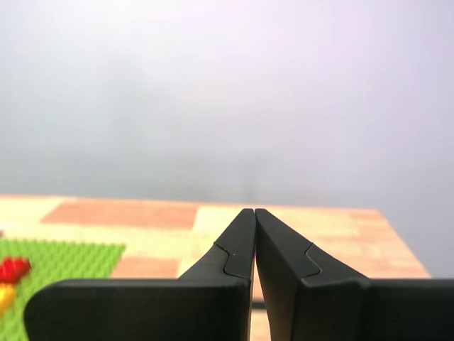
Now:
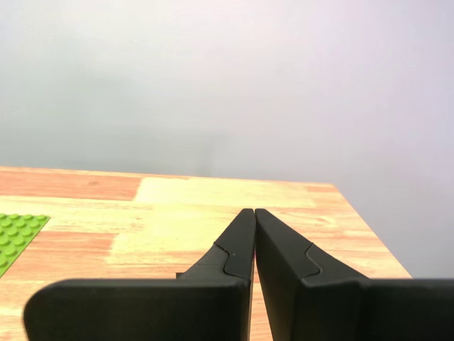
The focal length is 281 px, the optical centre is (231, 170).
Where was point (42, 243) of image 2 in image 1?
[124, 269]
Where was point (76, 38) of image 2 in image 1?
[136, 77]
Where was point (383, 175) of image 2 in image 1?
[438, 190]
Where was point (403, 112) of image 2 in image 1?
out of view
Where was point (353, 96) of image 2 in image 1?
[400, 112]
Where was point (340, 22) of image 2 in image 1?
[382, 40]
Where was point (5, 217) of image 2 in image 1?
[94, 246]
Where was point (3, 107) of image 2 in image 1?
[78, 139]
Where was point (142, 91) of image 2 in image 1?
[192, 119]
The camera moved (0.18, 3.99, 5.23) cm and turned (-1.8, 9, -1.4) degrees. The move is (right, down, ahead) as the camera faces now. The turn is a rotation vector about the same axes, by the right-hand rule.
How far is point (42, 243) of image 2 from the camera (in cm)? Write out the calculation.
Match in image 1: (124, 269)
Lens distortion: small
Corrected for the turn = (124, 269) rotated by (1.8, -9, 1.4) degrees = (69, 263)
Disparity in x = 69 - 42 = 27 px
Pixels from centre = 69 - 231 = -162 px
Depth = (focal length * move right - pixels from centre * move ahead) / disparity = (281 * 0.18 - (-162) * 5.23) / 27 = (50.58 - (-847.26)) / 27 = 897.84 / 27 = 33.3 cm
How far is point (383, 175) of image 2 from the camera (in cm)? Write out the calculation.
Match in image 1: (438, 190)
Lens distortion: small
Corrected for the turn = (438, 190) rotated by (1.8, -9, 1.4) degrees = (376, 184)
Disparity in y = 184 - 175 = 9 px, too small to triangulate
Depth by eye: about 113.2 cm
